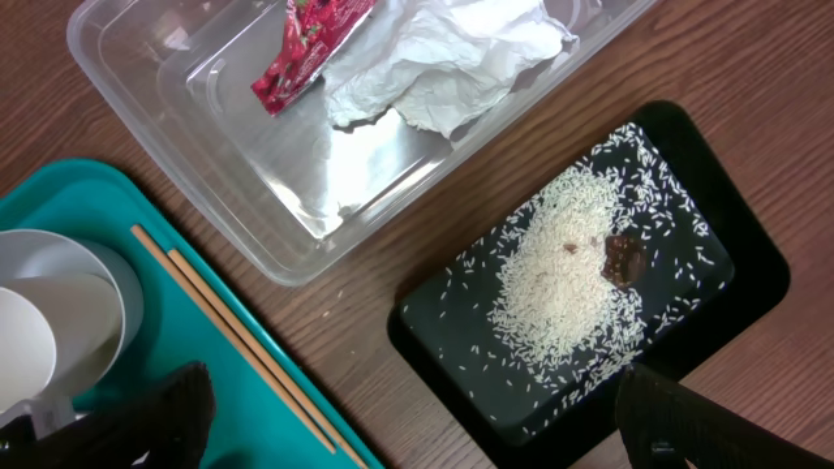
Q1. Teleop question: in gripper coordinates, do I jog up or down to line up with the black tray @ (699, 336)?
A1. Down

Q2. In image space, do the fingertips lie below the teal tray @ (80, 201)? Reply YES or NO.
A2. YES

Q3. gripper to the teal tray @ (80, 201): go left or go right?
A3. Left

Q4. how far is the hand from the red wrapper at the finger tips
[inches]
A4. 10 in

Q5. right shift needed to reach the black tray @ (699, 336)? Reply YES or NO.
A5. YES

